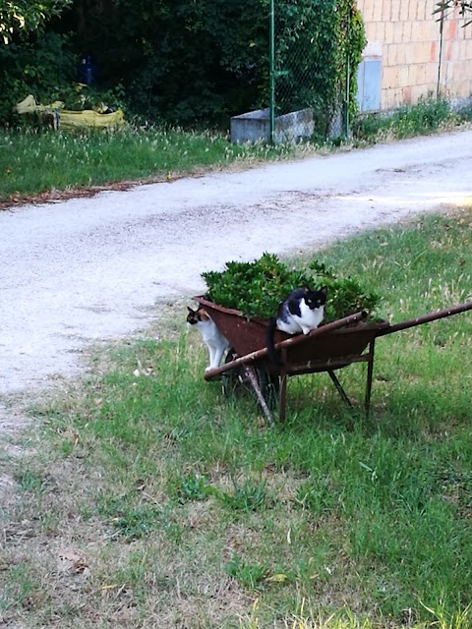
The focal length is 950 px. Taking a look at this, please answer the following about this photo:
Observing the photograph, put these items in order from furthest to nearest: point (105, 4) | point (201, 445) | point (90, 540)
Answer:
1. point (105, 4)
2. point (201, 445)
3. point (90, 540)

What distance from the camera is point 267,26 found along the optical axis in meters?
16.7

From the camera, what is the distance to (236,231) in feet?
32.8

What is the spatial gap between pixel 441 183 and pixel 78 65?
8.79 meters

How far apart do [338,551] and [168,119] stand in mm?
15296

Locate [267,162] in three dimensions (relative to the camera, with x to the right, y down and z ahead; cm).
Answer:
(49, -235, 1468)

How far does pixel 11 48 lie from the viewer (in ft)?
55.9

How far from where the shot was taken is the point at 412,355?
6.05 metres

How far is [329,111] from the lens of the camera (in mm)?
17047

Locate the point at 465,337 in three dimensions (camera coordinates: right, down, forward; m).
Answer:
(1.55, 0.16, 6.40)

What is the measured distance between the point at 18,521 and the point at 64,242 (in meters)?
5.65

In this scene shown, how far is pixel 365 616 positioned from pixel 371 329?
169 cm

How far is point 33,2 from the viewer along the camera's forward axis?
11859mm

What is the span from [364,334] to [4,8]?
323 inches

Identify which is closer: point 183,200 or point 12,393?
point 12,393

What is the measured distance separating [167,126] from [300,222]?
759cm

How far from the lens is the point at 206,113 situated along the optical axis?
18.3 meters

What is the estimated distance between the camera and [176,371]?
5.73 metres

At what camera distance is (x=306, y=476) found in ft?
14.6

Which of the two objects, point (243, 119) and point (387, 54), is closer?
point (243, 119)

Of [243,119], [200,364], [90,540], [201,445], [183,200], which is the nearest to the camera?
[90,540]

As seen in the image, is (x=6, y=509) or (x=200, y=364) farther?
(x=200, y=364)

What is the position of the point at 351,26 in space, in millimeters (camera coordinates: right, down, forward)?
(2038, -5090, 16719)
